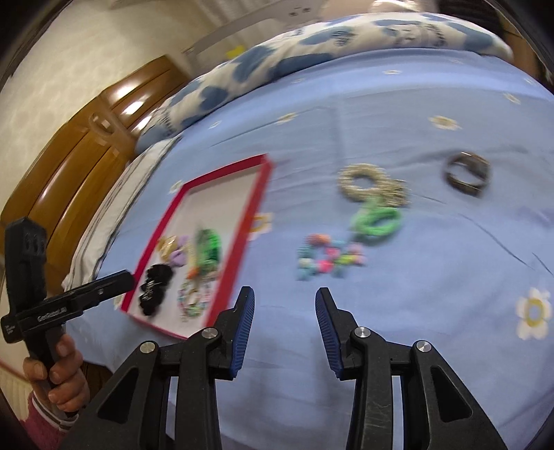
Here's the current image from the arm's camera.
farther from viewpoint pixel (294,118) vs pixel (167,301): Pixel (294,118).
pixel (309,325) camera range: 16.9 cm.
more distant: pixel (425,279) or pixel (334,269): Pixel (334,269).
